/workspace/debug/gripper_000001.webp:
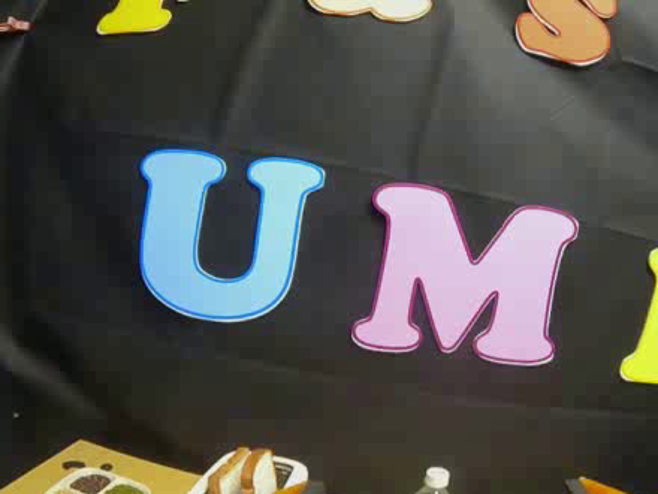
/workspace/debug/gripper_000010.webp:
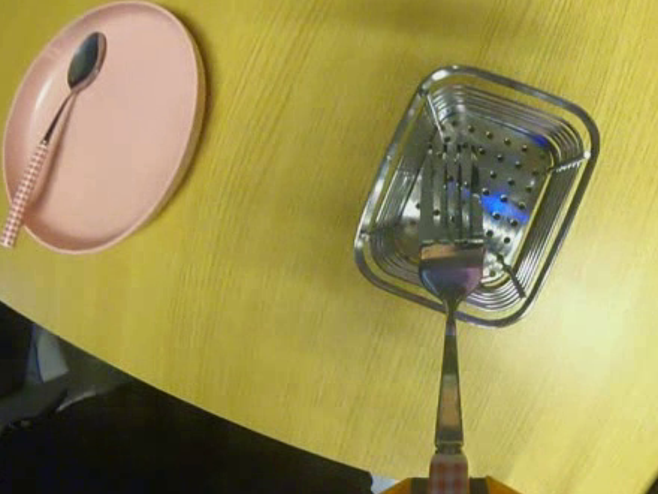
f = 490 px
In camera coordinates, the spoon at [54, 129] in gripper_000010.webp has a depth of 15 inches.
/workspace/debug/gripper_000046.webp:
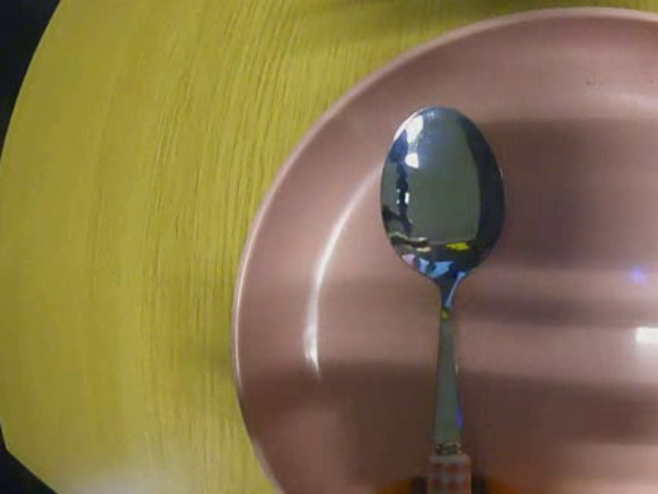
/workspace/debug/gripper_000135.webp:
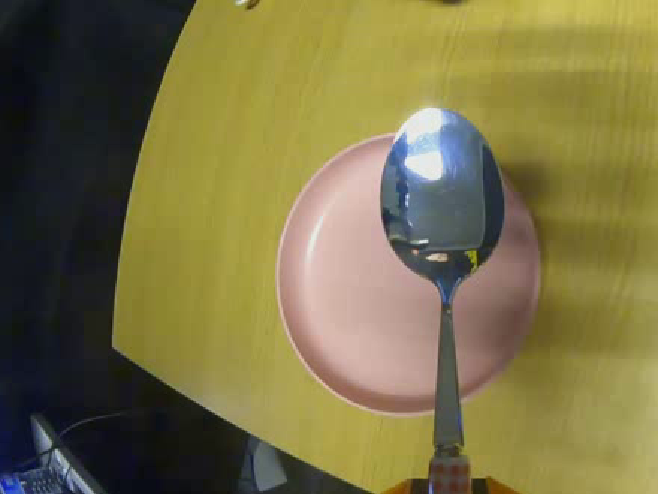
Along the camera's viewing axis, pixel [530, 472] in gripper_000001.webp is 31 inches out.
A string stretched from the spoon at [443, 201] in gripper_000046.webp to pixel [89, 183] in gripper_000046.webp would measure 10 inches.
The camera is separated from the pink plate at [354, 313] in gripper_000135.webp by 15 inches.
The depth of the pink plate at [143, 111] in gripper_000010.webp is 13 inches.
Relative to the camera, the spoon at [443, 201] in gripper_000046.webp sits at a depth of 6 inches.
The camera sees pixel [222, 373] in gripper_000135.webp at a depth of 20 inches.
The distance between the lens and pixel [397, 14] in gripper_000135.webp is 16 inches.
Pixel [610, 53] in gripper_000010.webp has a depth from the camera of 10 inches.
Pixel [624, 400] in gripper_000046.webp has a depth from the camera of 5 inches.
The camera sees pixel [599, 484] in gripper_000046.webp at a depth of 5 inches.
